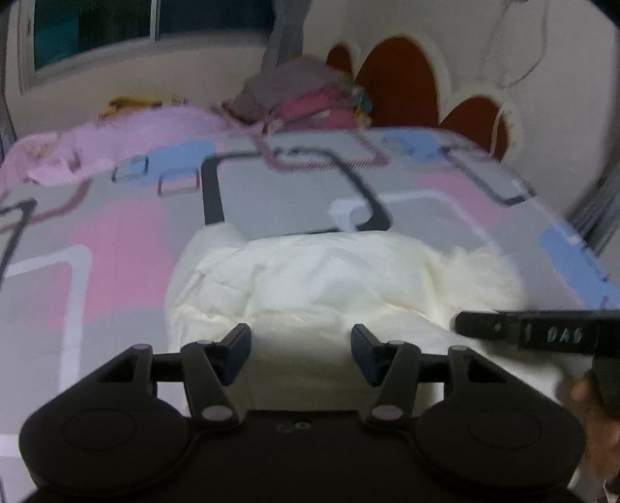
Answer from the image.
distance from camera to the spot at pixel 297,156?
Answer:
49.8 centimetres
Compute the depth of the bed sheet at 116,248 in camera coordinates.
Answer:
29.1 centimetres
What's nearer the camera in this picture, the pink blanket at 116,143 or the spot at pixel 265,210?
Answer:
The spot at pixel 265,210
